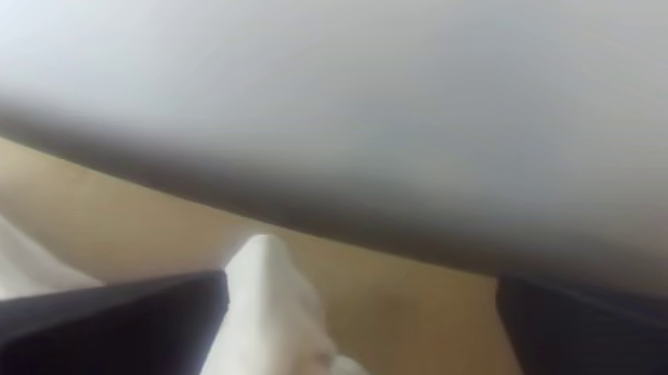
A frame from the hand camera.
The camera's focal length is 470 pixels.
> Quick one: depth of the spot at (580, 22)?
10.8 inches
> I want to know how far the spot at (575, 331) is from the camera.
3.0 inches
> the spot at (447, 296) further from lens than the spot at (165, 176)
no
